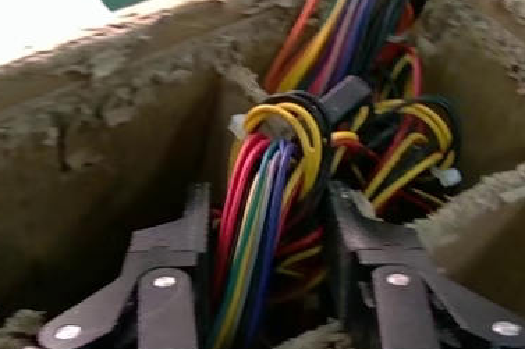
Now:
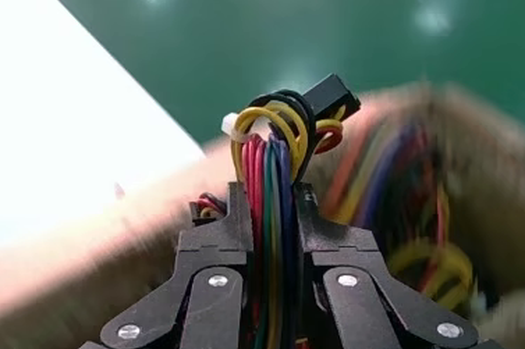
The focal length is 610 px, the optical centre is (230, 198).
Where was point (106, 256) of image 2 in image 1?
[0, 66]
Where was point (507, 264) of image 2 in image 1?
[477, 141]
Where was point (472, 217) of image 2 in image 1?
[443, 86]
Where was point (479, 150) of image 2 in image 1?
[461, 5]
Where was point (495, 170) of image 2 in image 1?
[477, 28]
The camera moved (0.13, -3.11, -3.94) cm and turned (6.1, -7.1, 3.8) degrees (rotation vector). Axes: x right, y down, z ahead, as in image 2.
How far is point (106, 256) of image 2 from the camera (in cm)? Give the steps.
In image 1: (0, 66)
Lens distortion: small
With the camera's turn undone = (0, 66) rotated by (-6.1, 7.1, -3.8) degrees = (80, 149)
Disparity in y = 149 - 256 = -107 px
Pixels from centre = 149 - 198 = -49 px
Depth = (focal length * move down - pixels from centre * move ahead) / disparity = (610 * (-3.11) - (-49) * (-3.94)) / (-107) = (-1897.1 - 193.06) / (-107) = -2090.16 / (-107) = 19.5 cm
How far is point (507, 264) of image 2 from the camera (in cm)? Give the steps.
In image 1: (477, 141)
Lens distortion: small
With the camera's turn undone = (477, 141) rotated by (-6.1, 7.1, -3.8) degrees = (566, 185)
Disparity in y = 185 - 264 = -79 px
Pixels from centre = 185 - 198 = -13 px
Depth = (focal length * move down - pixels from centre * move ahead) / disparity = (610 * (-3.11) - (-13) * (-3.94)) / (-79) = (-1897.1 - 51.22) / (-79) = -1948.32 / (-79) = 24.7 cm
